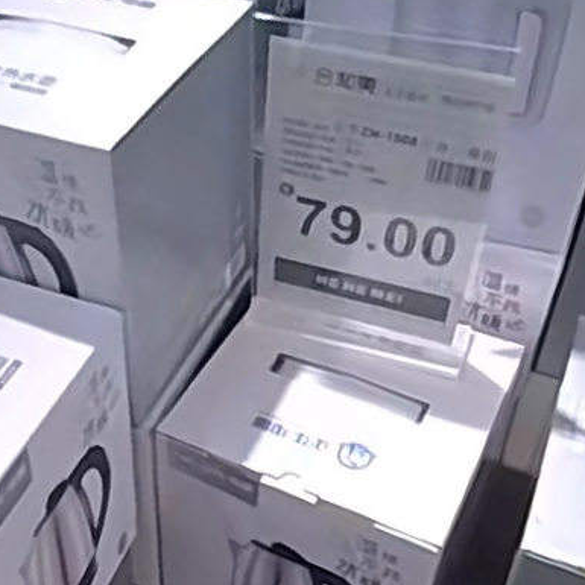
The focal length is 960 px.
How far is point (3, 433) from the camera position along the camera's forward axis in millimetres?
448

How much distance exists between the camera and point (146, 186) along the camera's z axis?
1.669ft

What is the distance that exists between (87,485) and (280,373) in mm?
164

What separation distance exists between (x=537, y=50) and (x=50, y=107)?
0.29 metres

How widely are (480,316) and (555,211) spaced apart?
0.09 m

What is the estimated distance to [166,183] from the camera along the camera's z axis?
53.1 centimetres

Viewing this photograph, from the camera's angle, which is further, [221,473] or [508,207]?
[508,207]

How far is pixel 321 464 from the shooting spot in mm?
583

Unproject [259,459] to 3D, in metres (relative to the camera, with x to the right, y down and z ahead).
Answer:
(-0.021, 0.101, 0.579)

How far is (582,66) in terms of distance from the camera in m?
0.59

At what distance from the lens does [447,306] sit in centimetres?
63.6

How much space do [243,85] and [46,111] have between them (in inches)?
5.19

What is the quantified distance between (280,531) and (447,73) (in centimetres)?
28.9

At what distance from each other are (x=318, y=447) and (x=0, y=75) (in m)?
0.29

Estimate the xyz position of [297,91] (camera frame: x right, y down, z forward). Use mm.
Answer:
(1, -117, 567)

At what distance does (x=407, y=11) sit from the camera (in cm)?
60.0

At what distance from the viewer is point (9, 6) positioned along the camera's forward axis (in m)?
0.57

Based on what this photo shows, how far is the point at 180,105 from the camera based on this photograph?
0.51 metres

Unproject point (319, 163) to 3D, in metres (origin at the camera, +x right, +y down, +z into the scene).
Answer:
(0.015, -0.079, 0.593)

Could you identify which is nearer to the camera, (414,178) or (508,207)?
(414,178)
